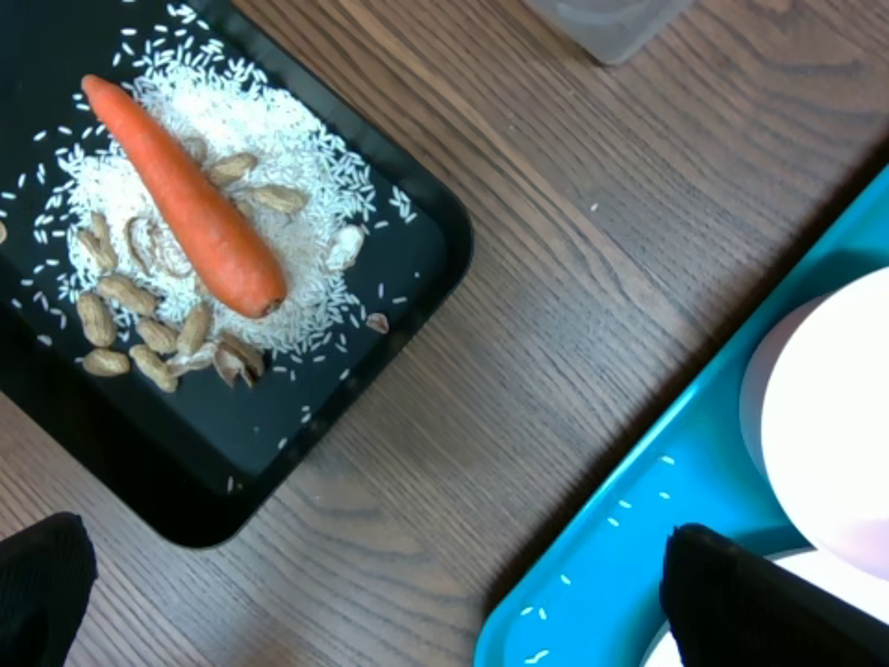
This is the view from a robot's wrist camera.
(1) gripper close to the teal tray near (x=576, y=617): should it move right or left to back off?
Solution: Left
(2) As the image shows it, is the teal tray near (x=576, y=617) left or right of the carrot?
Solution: Right
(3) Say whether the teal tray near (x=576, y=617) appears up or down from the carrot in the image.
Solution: Down
